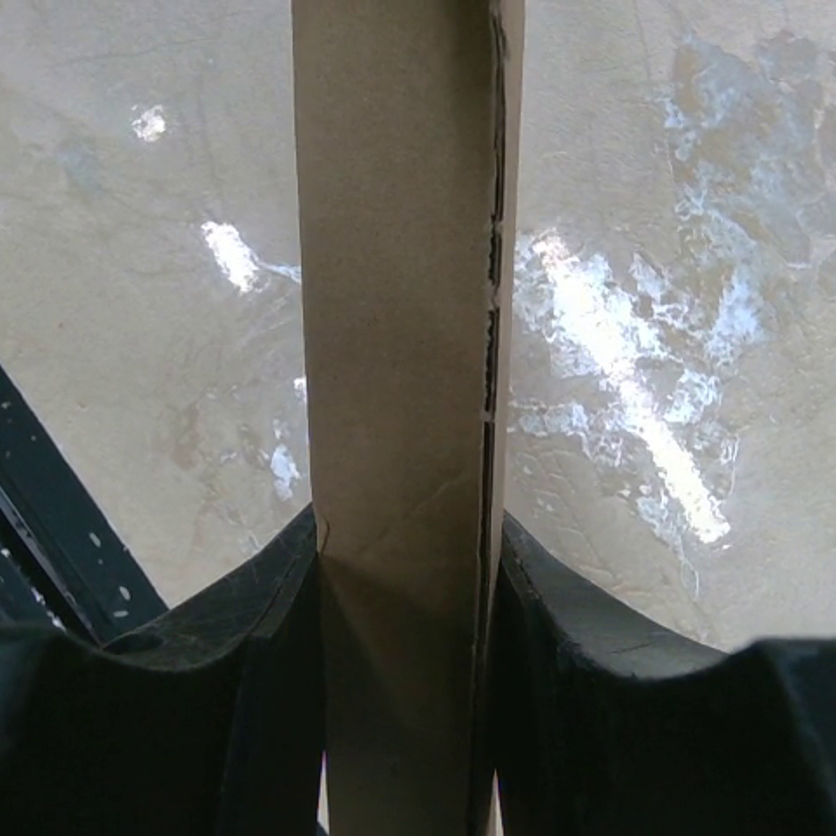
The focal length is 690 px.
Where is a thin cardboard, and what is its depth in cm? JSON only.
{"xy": [406, 86], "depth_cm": 9.2}
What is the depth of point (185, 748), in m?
0.05
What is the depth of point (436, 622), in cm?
11.4
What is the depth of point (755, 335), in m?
0.23
